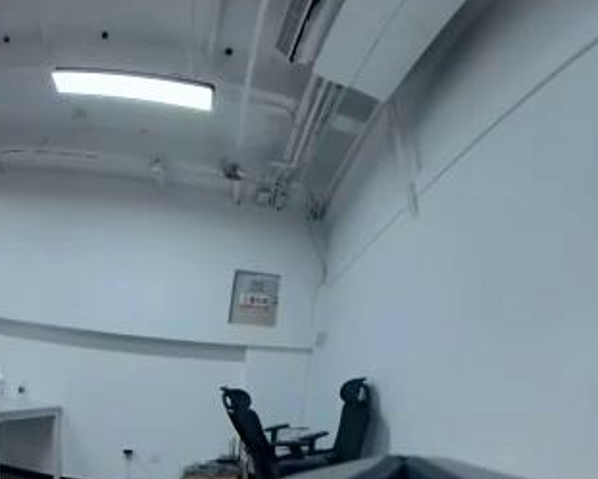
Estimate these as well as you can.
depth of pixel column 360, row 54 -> About 157.9 centimetres.
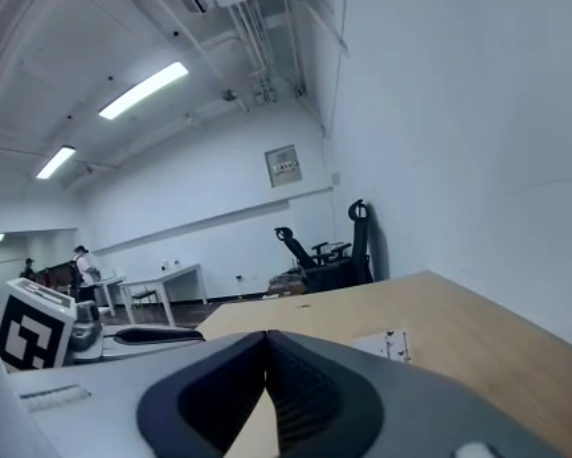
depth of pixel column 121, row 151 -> About 273.6 centimetres.
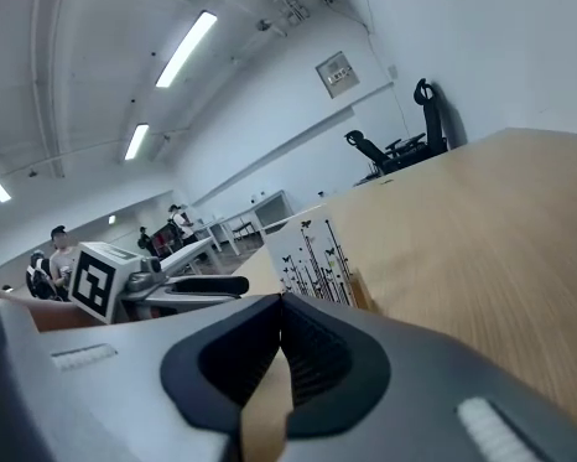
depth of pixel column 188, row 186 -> About 454.5 centimetres.
